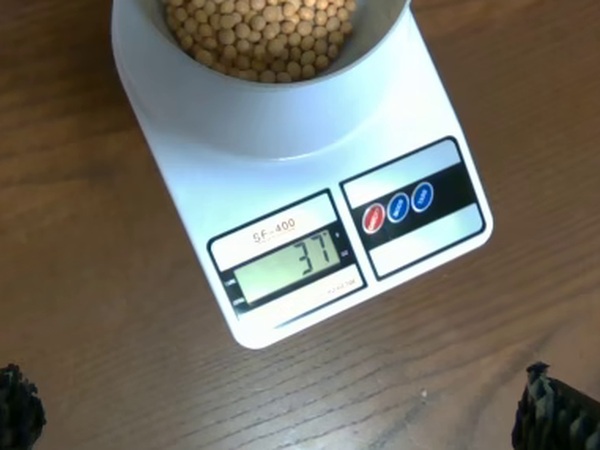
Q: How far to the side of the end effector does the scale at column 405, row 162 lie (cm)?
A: Roughly 6.5 centimeters to the right.
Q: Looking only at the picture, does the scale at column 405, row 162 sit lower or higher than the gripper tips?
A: In the picture, the scale at column 405, row 162 appears higher than the gripper tips.
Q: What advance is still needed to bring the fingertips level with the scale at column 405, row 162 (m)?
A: Roughly 0.182 meters.
